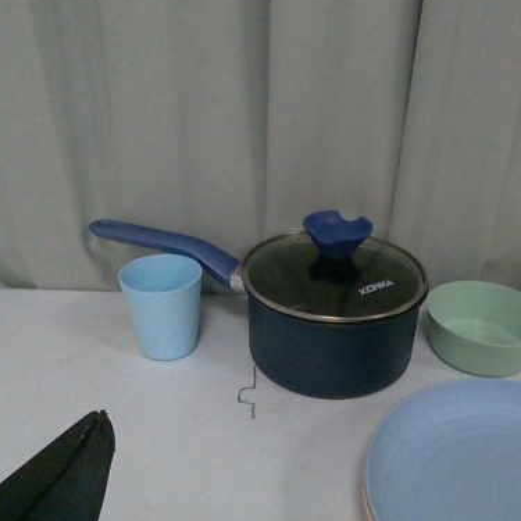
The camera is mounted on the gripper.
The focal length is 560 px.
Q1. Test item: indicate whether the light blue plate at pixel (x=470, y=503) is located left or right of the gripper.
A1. right

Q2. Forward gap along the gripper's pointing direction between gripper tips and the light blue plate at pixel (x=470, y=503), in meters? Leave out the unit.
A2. 0.188

